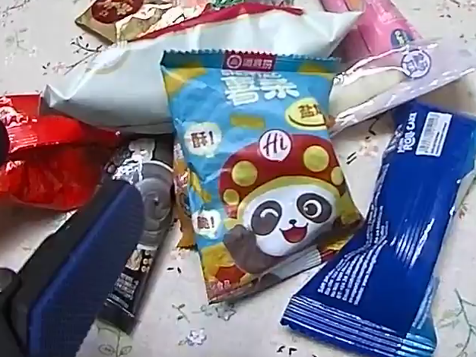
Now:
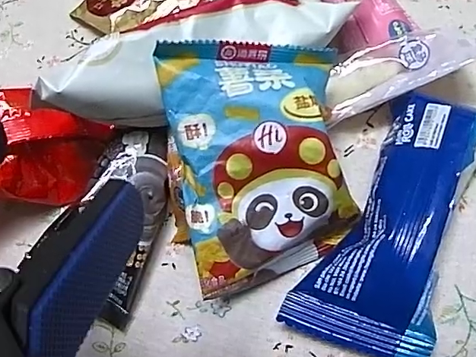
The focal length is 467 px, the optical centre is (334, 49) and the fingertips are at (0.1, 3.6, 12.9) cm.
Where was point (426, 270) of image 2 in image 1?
[426, 275]
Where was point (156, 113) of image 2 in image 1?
[163, 121]
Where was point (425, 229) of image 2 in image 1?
[426, 235]
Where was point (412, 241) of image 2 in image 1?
[413, 246]
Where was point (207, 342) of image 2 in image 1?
[212, 345]
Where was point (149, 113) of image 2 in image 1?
[156, 121]
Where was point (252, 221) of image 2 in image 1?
[257, 227]
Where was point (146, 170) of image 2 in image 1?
[152, 176]
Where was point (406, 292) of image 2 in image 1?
[407, 296]
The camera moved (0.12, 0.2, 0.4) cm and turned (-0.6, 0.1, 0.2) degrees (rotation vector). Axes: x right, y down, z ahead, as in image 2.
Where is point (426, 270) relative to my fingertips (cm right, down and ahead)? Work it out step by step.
Match in image 1: (426, 275)
Lens distortion: too large to triangulate
Depth ~ 15.7 cm
Right of the camera ~ 3.4 cm
Down from the camera ~ 8.2 cm
Offset = (right, down, depth) - fingertips = (3.4, 8.2, 15.7) - (0.1, 3.6, 12.9) = (3.3, 4.6, 2.8) cm
Between the fingers? no
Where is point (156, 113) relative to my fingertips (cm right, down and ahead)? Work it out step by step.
Match in image 1: (163, 121)
Lens distortion: too large to triangulate
Depth ~ 17.9 cm
Right of the camera ~ -7.3 cm
Down from the camera ~ 2.6 cm
Offset = (right, down, depth) - fingertips = (-7.3, 2.6, 17.9) - (0.1, 3.6, 12.9) = (-7.4, -1.0, 5.0) cm
Between the fingers? no
